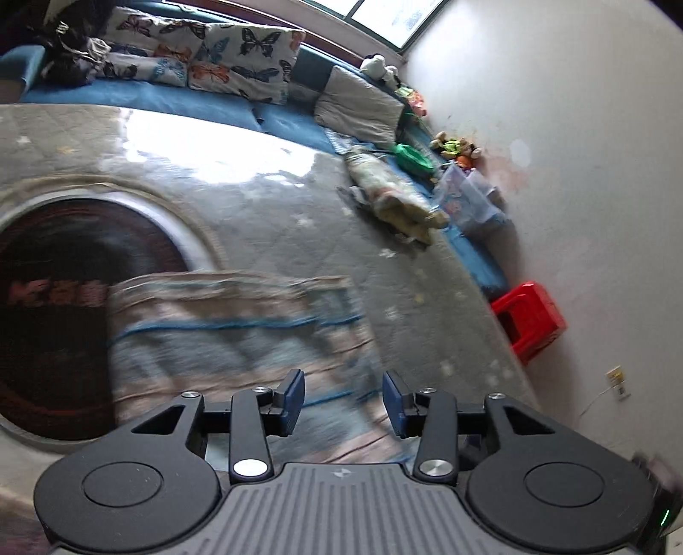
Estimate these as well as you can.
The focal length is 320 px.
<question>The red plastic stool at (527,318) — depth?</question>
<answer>Depth: 1289 mm.</answer>
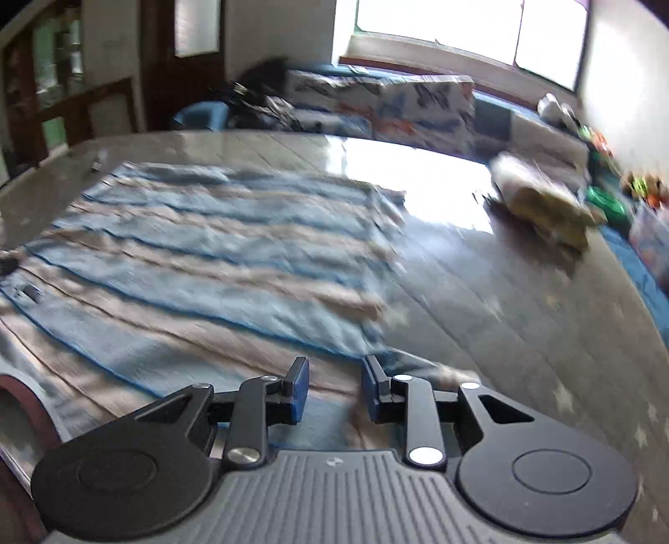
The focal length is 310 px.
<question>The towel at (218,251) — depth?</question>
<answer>Depth: 251 mm.</answer>
